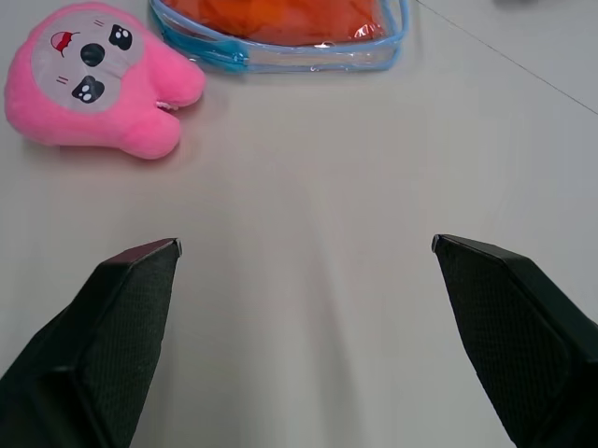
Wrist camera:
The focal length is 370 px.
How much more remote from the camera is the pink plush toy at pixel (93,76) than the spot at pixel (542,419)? ~12.0 centimetres
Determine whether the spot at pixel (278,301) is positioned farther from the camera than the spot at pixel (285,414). yes
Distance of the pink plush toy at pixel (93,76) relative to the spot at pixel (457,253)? ~18.5 centimetres
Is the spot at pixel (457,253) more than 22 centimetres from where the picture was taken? no
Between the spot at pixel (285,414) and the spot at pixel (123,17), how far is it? ~22.2 centimetres
